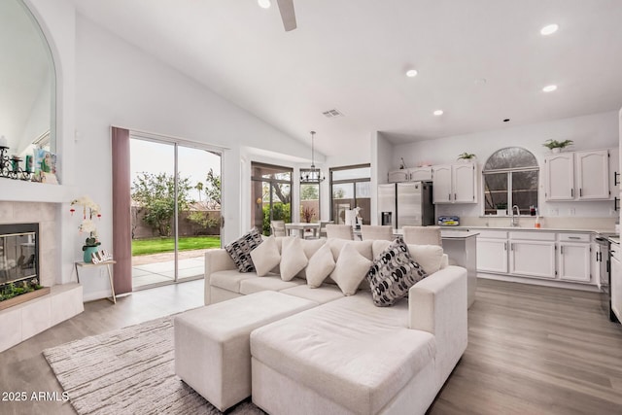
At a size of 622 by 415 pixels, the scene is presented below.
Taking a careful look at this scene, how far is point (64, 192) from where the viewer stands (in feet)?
12.1

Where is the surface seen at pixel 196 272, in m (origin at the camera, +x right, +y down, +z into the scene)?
(-2.09, 1.19, 5.58)

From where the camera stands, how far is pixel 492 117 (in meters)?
5.18

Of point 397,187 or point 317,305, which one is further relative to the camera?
point 397,187

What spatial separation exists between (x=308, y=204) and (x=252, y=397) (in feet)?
23.3

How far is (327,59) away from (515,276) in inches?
178

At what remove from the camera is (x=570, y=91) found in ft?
14.0

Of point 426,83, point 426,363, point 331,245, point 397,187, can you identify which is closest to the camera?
point 426,363

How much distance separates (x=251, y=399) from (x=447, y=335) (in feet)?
4.31

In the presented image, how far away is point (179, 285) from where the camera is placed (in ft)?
16.3

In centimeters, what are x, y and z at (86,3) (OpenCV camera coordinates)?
(-288, -261, 390)

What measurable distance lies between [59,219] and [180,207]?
1.76 meters

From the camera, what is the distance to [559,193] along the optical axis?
16.0 feet

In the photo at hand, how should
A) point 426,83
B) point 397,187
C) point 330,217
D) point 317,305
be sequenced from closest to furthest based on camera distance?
point 317,305 < point 426,83 < point 397,187 < point 330,217

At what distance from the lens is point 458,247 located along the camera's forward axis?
3.63m

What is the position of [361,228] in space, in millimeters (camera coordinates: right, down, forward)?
(678, 290, 4129)

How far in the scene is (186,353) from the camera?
196cm

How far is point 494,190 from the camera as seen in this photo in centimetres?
568

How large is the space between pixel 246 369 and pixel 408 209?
4636 mm

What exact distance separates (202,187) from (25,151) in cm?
255

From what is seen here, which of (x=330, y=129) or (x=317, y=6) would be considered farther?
(x=330, y=129)

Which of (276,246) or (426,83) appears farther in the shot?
(426,83)

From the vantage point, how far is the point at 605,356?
2428mm
